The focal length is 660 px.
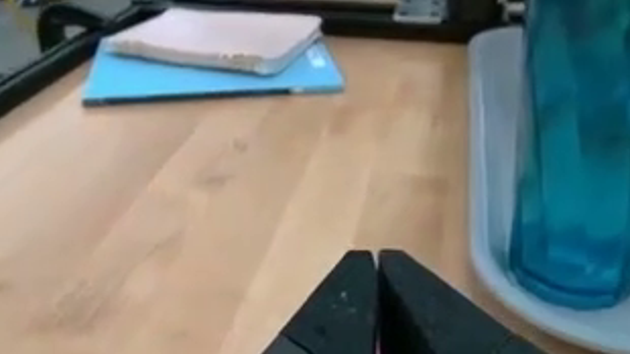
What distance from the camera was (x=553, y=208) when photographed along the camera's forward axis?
307mm

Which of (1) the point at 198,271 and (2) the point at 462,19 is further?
(2) the point at 462,19

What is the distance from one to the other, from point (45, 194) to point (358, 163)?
8.17 inches

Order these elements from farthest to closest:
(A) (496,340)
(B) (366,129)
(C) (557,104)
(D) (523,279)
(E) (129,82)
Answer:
1. (E) (129,82)
2. (B) (366,129)
3. (D) (523,279)
4. (C) (557,104)
5. (A) (496,340)

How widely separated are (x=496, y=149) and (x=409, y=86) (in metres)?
0.141

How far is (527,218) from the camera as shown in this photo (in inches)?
12.75

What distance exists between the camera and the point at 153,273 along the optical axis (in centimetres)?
34.9

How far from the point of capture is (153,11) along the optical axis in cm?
73.7

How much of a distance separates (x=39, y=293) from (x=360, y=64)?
38.7 centimetres

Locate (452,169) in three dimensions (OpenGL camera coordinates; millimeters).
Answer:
(93, 5, -446)

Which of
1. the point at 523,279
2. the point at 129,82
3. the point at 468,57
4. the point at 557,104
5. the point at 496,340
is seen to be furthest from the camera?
the point at 468,57

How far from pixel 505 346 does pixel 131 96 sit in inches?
20.19

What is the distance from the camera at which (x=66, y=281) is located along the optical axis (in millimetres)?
345

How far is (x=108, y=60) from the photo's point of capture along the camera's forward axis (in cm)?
61.7

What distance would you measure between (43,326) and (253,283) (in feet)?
0.337

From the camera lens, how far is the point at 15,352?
0.297m

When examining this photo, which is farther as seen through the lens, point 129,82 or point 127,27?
point 127,27

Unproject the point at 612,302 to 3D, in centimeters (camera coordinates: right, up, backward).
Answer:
(14.3, -6.0, -31.6)

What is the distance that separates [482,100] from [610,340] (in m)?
0.256

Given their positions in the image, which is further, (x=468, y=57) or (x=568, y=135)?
(x=468, y=57)

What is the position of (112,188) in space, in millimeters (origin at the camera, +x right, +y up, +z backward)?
(-132, -7, -428)

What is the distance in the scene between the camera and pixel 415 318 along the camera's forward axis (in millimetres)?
80

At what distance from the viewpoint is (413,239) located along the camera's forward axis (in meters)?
0.375
